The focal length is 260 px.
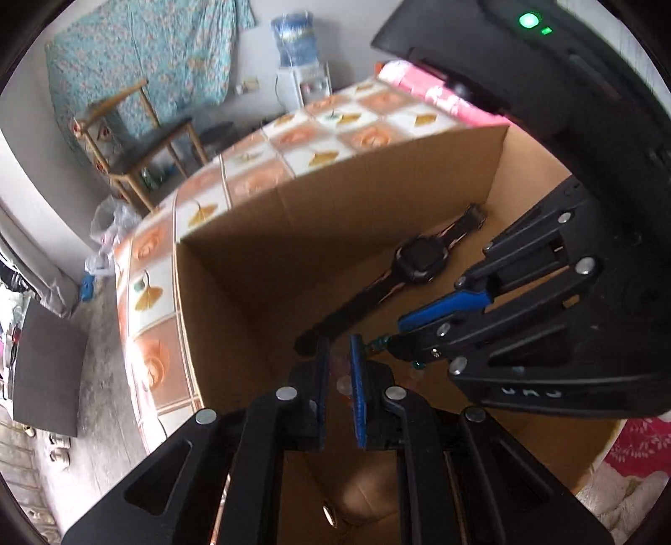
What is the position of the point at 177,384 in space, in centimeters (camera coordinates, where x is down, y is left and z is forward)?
(9.9, 15.6, 20.5)

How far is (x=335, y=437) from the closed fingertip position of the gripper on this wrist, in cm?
8.6

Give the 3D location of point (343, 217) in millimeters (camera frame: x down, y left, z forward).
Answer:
(-50, -6, 191)

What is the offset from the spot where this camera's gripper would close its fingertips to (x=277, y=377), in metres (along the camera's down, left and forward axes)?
(0.039, 0.045, 0.061)

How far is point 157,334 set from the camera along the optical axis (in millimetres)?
235

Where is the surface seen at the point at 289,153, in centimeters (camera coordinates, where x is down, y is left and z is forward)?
(-20.9, 7.3, 37.4)

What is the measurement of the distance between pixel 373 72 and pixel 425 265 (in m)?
2.051

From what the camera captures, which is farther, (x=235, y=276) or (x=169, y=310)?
(x=169, y=310)

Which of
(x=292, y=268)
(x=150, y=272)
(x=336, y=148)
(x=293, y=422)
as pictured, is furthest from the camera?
(x=336, y=148)

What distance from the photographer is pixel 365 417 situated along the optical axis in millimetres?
72

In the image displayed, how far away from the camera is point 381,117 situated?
387mm

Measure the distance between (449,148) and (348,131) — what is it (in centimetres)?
26.2

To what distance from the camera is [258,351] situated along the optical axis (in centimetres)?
19.3

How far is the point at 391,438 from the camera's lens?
0.066m

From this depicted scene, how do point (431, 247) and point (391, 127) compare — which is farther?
point (391, 127)

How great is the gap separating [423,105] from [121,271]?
23.88 inches

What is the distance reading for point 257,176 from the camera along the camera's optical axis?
1.156 ft

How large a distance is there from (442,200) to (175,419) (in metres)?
0.332

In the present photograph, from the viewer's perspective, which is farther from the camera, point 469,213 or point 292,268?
point 469,213

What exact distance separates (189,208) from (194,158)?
3.961 ft

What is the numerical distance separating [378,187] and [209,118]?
1.612m

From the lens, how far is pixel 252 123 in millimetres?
1417

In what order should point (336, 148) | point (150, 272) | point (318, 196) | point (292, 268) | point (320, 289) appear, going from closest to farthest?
point (318, 196) < point (292, 268) < point (320, 289) < point (150, 272) < point (336, 148)

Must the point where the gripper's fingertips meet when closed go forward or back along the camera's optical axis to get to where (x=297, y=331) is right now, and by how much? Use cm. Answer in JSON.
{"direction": "forward", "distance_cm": 8.3}

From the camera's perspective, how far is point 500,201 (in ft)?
0.789

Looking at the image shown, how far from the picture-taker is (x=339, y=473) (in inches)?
5.90

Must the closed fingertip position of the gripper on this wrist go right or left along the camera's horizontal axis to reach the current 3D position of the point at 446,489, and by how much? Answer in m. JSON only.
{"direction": "right", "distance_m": 0.025}
